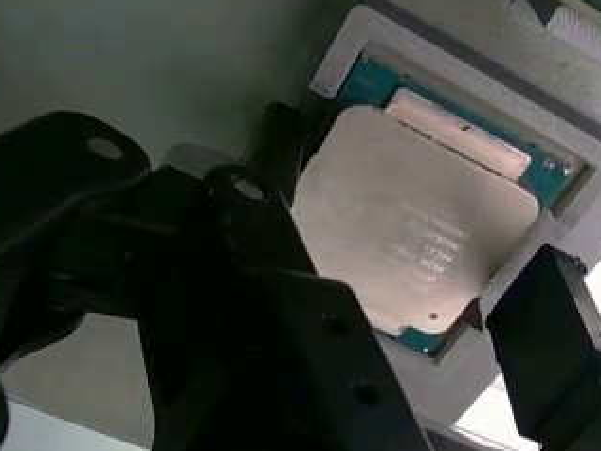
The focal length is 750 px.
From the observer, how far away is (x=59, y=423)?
0.211m

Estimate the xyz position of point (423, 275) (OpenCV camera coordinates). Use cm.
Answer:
(2.5, 1.0, 14.9)

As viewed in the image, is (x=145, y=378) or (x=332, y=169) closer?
(x=332, y=169)

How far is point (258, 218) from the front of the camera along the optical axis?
0.358 ft

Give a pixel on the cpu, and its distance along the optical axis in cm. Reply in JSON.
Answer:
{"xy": [421, 230], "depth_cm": 14.4}

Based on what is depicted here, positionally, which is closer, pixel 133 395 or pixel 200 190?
pixel 200 190

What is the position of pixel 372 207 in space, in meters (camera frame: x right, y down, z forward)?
(0.014, -0.003, 0.142)

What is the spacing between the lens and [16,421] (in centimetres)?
21.2

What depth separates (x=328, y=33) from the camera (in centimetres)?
14.1

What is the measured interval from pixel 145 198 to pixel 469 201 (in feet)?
0.199

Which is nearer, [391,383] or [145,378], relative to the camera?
[391,383]

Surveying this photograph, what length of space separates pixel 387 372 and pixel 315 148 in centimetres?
6.2

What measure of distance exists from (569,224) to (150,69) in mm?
87

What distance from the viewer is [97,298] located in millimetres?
113

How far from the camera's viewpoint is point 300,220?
0.478 ft

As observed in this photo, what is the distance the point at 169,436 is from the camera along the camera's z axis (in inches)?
4.05

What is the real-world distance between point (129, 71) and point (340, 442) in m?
0.099

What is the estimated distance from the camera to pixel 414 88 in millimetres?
134
